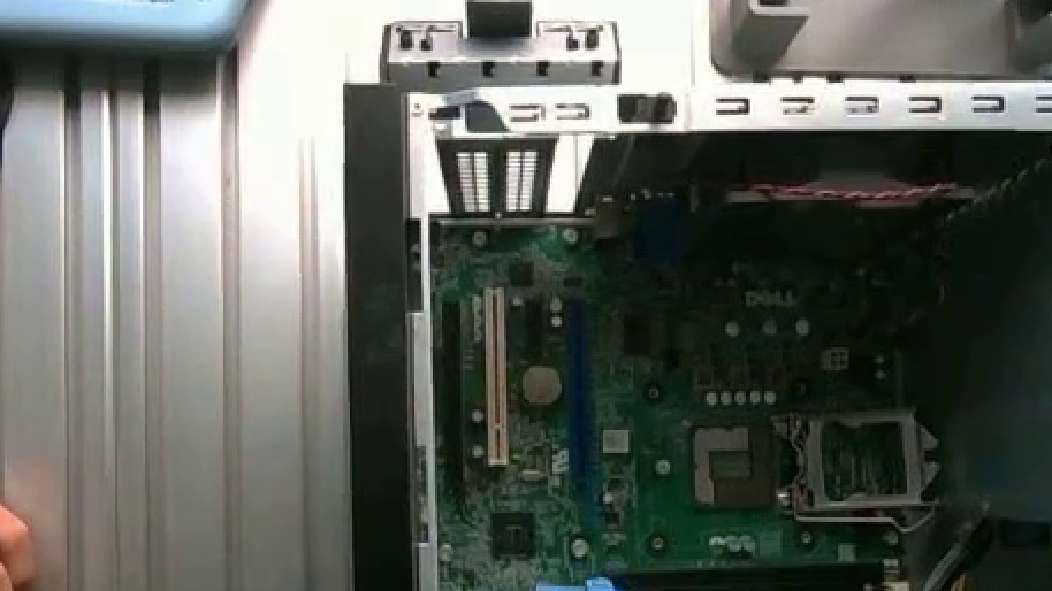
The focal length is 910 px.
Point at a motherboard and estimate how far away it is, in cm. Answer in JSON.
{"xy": [673, 419], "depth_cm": 45.4}
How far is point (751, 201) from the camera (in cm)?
31.7
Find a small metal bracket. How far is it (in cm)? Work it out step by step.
Location: (505, 47)
Endpoints: (384, 52), (618, 39)
Size in the image = sqrt((618 - 384)**2 + (52 - 39)**2) = 234 px
Real size ~ 8.9 cm
Distance = focal length * real size / size in the image = 910 * 8.9 / 234 = 34.6 cm
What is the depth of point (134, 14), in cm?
43.3
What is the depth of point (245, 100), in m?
0.467
